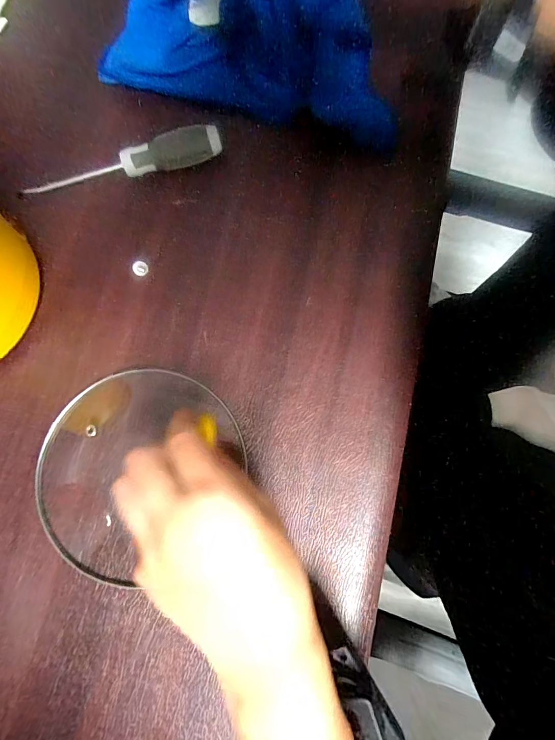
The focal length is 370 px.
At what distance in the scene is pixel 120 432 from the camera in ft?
0.985

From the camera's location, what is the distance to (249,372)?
305mm

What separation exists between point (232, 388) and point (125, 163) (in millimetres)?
215

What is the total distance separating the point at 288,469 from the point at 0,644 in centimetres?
24.6

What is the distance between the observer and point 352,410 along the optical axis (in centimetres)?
29.7

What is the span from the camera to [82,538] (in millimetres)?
282

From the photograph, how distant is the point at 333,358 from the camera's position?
0.306m

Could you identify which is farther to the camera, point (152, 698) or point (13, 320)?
point (13, 320)

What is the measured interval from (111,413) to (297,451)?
152 millimetres

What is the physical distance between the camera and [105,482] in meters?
0.291

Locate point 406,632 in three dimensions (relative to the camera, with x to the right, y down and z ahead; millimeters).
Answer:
(128, 259, 370)

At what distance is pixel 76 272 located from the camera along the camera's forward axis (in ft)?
1.062

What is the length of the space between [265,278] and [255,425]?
12.6 cm

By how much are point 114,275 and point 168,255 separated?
0.050 m

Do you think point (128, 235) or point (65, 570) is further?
point (128, 235)

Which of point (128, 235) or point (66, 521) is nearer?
point (66, 521)

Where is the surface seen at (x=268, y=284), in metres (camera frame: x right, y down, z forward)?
(-0.008, -0.073, 0.322)

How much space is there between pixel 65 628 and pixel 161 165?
376 millimetres

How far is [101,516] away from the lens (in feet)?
0.932

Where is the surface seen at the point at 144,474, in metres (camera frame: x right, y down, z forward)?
(-0.068, 0.053, 0.190)

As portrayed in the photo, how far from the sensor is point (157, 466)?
0.192 m
